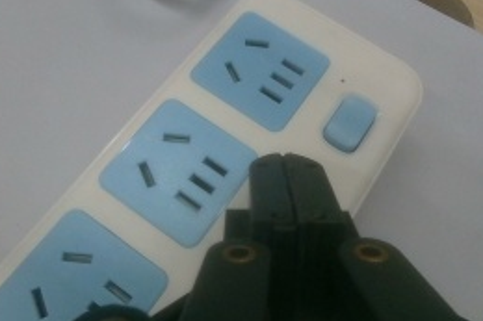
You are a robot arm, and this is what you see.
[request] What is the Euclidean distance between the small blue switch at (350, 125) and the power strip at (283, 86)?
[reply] about 2.4 cm
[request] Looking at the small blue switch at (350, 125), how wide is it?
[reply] about 1.1 cm
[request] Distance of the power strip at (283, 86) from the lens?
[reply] about 12.8 cm
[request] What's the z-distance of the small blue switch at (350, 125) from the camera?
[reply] about 12.4 cm
